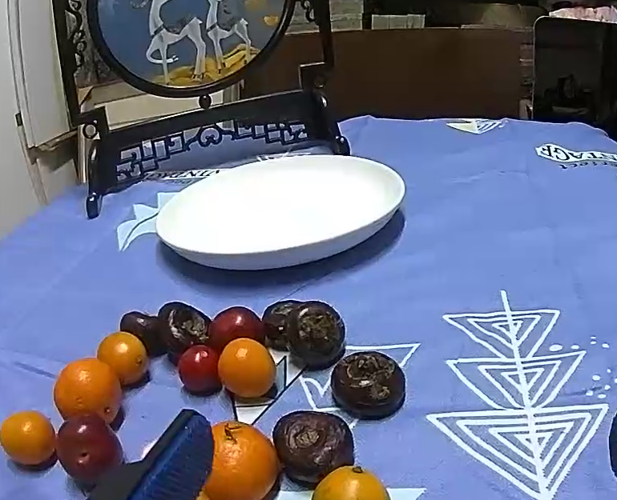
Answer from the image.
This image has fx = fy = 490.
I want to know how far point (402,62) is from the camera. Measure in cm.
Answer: 135.2 cm
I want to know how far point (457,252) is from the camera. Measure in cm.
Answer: 43.1 cm
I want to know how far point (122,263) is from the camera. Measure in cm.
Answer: 49.8 cm
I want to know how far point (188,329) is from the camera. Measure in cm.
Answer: 34.1 cm
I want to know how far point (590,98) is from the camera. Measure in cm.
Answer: 114.5 cm
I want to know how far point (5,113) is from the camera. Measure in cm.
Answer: 137.4 cm
